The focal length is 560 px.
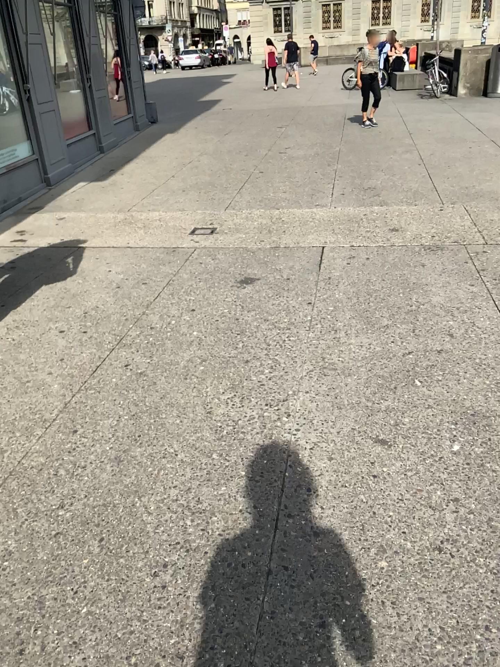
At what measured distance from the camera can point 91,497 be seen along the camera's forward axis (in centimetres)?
209

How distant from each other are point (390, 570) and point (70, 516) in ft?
3.70

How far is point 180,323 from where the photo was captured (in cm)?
342

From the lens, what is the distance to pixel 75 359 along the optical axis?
3.08 metres

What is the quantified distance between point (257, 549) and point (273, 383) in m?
1.03

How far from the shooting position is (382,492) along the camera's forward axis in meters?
2.05

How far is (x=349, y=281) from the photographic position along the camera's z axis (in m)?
3.88

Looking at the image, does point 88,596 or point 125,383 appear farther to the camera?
point 125,383

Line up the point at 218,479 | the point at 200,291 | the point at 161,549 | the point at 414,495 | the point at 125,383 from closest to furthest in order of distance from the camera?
the point at 161,549, the point at 414,495, the point at 218,479, the point at 125,383, the point at 200,291

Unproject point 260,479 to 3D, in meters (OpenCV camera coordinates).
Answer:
(0.04, 0.59, 2.14)

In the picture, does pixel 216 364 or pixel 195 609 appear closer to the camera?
pixel 195 609

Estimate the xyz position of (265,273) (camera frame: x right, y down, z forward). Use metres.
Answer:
(0.12, -0.39, 4.10)

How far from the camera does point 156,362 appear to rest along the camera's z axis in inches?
118

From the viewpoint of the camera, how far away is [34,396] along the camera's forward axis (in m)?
2.76

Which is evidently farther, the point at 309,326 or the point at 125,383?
the point at 309,326

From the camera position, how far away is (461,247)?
14.2 feet

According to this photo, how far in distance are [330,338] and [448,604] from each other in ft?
5.53

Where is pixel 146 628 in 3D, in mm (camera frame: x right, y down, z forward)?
(-298, 873, 1609)

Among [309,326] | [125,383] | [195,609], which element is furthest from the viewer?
[309,326]

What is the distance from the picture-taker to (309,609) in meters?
1.63

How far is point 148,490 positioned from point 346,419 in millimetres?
907

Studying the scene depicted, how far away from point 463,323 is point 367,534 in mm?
1728

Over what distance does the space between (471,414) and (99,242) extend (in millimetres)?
3628
